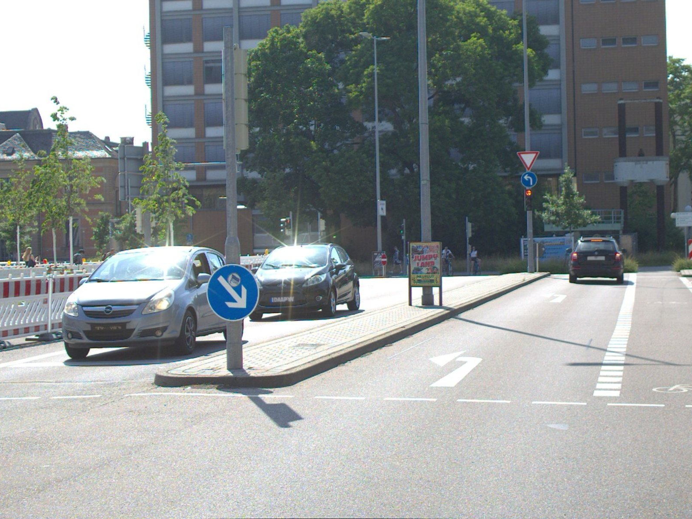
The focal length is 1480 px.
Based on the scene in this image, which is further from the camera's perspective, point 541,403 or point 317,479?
point 541,403

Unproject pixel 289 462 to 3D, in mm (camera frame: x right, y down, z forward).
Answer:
(-386, 1387, 10161)

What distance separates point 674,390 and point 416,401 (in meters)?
2.83

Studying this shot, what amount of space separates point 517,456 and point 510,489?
4.43ft

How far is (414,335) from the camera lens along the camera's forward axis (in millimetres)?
22034

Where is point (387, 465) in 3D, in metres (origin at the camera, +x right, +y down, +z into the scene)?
(0.28, 1.40, 10.10)

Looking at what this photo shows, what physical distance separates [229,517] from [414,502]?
119 cm

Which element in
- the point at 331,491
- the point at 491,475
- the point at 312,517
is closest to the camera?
the point at 312,517

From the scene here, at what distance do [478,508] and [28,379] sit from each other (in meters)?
9.53

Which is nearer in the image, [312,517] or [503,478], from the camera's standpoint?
[312,517]

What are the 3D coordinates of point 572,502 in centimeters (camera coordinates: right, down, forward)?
(134, 143, 880)

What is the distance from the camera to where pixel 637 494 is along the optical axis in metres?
8.93

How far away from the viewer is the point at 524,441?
11.2 meters

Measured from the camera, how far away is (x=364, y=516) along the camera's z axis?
8.22 m

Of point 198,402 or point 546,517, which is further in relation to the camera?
point 198,402

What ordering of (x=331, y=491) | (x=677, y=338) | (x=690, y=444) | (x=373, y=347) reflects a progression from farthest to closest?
(x=677, y=338), (x=373, y=347), (x=690, y=444), (x=331, y=491)

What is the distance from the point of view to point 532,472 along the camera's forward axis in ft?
32.2

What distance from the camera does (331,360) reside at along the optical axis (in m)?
16.7

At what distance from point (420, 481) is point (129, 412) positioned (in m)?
4.25

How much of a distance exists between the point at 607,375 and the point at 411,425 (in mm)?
4887

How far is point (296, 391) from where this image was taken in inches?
575

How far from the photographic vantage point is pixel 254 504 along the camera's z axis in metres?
8.59

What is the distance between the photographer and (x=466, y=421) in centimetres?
1238
